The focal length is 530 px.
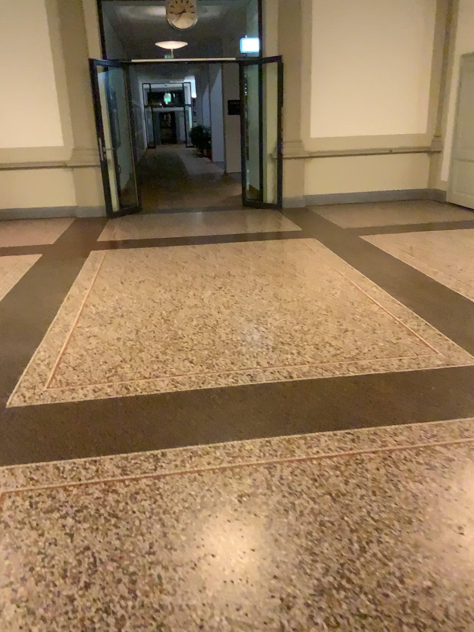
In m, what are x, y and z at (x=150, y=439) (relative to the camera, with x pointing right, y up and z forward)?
(-0.40, -0.61, 2.47)

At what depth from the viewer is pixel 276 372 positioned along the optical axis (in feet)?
10.1

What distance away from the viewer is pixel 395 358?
322cm

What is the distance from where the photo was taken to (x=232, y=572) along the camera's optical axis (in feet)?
5.71

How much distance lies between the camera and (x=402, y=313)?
392cm

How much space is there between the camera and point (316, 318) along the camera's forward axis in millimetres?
3877

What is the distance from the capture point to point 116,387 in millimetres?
2977

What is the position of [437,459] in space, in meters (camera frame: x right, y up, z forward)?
(0.87, -0.65, 2.27)

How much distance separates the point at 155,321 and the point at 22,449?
1646 mm

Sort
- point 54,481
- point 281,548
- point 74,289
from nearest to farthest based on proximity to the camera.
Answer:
point 281,548, point 54,481, point 74,289

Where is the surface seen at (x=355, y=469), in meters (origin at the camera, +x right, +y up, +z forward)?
(0.51, -0.68, 2.23)

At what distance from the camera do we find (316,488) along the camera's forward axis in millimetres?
2115

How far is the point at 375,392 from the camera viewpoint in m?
2.83

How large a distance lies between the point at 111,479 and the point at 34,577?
1.69ft

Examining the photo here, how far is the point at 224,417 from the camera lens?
2.65 metres

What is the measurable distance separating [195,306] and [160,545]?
2497mm

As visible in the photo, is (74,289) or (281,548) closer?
(281,548)

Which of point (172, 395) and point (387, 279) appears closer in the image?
point (172, 395)

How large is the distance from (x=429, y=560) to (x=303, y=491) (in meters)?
0.52

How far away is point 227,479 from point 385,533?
65 cm

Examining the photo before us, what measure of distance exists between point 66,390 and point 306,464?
4.74ft

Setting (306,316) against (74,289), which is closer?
(306,316)

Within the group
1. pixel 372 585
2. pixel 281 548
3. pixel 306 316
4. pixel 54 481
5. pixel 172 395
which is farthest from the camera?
pixel 306 316
